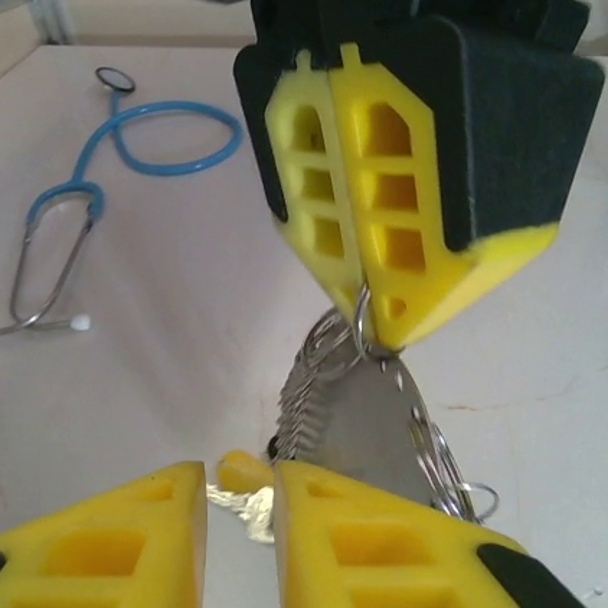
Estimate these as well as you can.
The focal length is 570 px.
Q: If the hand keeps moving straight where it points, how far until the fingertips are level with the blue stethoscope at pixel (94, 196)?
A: Still 406 mm.
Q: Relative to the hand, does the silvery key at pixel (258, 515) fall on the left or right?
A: Going by the photo, right.
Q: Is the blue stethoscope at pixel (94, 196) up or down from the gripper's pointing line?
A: Move the gripper down.
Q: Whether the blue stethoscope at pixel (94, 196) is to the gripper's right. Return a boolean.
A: False
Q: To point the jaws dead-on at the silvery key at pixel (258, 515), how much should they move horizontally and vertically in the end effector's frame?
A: Move the gripper 12 mm to the right and 159 mm down.
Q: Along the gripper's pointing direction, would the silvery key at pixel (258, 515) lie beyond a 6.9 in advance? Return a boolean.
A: False
